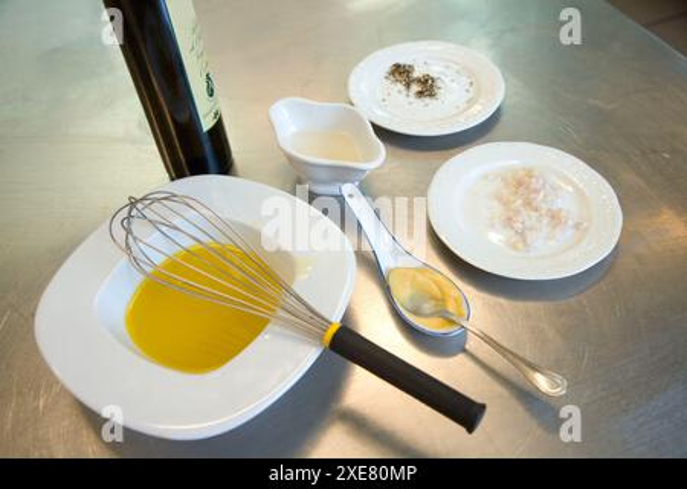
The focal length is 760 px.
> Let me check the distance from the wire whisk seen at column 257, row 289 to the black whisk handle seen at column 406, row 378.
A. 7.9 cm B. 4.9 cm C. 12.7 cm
C.
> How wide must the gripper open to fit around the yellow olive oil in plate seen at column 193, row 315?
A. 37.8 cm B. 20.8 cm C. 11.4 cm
C.
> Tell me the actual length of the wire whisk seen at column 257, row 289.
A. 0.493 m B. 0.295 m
B.
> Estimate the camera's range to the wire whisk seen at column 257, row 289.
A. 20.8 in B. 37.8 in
A.
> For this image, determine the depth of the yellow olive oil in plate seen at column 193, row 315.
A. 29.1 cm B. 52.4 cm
B.
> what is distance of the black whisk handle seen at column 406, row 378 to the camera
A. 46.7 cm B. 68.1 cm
A.
